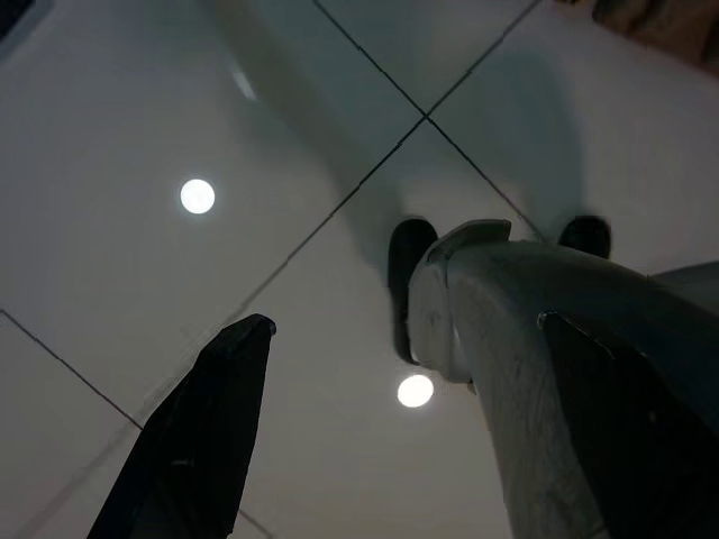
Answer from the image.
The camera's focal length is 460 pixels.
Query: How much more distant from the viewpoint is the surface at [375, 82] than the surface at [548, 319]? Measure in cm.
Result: 47 cm.
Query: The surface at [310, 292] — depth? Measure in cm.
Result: 61 cm.
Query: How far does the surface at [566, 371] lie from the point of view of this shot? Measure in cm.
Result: 10 cm.
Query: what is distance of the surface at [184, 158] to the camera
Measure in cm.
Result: 58 cm.
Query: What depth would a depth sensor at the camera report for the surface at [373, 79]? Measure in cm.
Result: 58 cm.
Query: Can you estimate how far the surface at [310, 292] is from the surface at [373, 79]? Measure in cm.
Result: 29 cm.
